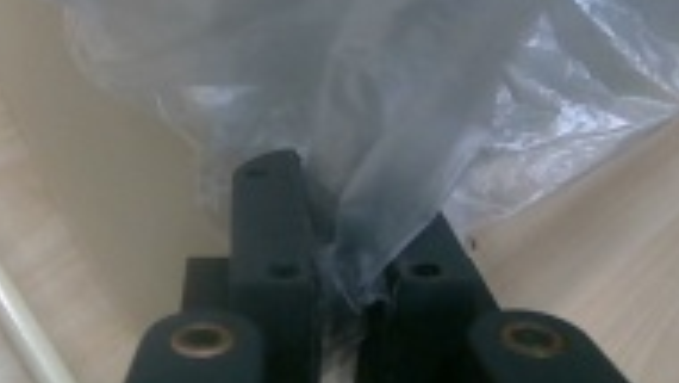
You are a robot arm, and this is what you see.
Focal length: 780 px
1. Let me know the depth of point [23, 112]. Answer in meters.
0.236m
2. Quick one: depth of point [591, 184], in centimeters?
33.2cm
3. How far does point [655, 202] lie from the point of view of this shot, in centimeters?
34.1cm
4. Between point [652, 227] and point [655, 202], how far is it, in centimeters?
1.3cm
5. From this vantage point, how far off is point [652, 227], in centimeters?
33.5cm
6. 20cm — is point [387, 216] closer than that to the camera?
yes
